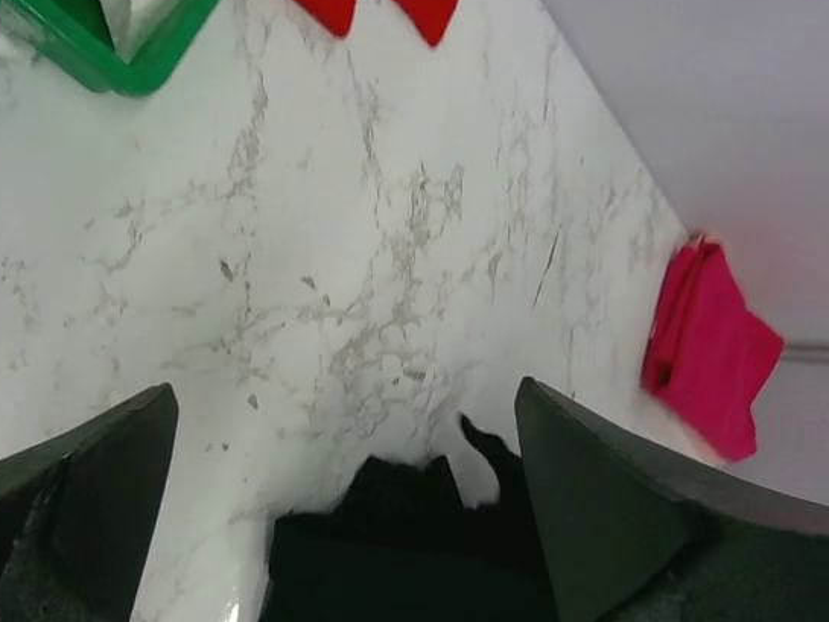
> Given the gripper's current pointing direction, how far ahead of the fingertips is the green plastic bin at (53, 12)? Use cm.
~18.8 centimeters.
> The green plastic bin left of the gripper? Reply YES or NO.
YES.
